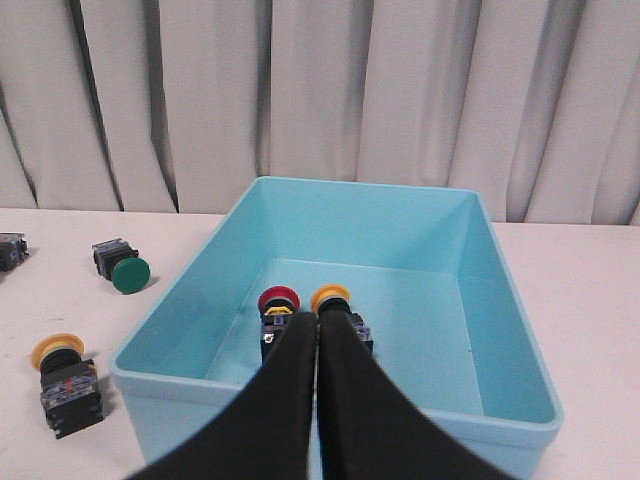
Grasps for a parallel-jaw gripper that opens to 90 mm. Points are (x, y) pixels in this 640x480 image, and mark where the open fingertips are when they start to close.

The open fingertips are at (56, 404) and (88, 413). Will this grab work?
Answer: No

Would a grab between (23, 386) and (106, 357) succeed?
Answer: No

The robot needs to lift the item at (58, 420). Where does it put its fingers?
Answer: [[29, 420], [117, 388]]

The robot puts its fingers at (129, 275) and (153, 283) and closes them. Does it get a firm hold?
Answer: Yes

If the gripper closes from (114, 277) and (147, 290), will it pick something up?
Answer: Yes

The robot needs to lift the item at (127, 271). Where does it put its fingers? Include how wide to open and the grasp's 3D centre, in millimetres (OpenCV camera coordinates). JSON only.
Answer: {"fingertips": [[91, 285], [173, 280]], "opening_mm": 81, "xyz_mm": [-192, 57, 516]}

